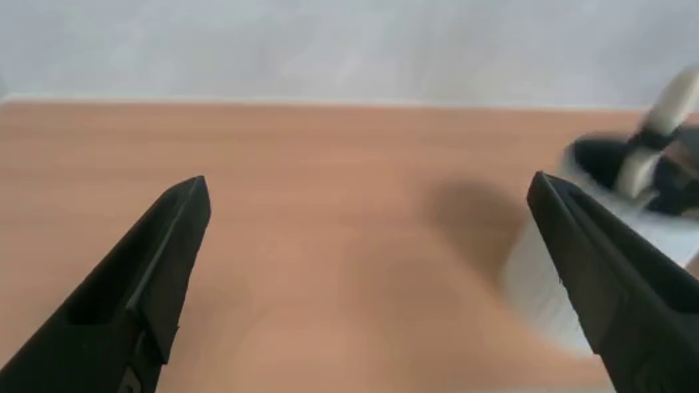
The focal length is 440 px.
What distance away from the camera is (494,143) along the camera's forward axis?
842 mm

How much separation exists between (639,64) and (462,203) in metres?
0.619

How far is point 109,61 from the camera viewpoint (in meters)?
0.824

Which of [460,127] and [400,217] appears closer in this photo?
[400,217]

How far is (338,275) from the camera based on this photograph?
1.808 ft

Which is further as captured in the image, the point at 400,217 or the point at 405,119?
the point at 405,119

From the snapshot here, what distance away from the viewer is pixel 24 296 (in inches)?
18.89

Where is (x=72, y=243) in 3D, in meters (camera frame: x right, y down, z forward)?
(-0.357, 0.060, 0.544)

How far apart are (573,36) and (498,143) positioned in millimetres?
292

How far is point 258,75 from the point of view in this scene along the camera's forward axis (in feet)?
2.880

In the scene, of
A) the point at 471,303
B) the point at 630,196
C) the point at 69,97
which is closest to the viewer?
the point at 630,196

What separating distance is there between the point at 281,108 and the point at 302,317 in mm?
486

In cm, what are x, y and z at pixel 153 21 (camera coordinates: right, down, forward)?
(-35.7, -31.8, 78.5)

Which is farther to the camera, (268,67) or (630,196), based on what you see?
(268,67)

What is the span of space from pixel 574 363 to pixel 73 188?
704 mm

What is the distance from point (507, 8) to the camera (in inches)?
33.42

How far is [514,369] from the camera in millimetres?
481

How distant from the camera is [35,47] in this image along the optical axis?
2.591ft

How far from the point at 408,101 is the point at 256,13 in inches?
14.13

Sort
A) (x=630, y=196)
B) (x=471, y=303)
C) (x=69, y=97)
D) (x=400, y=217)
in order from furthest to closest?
(x=69, y=97), (x=400, y=217), (x=471, y=303), (x=630, y=196)

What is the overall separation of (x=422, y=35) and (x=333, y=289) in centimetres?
56.7

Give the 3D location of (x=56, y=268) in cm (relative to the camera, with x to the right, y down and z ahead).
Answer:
(-35.7, 8.7, 51.2)

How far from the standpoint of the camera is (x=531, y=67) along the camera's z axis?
3.091ft
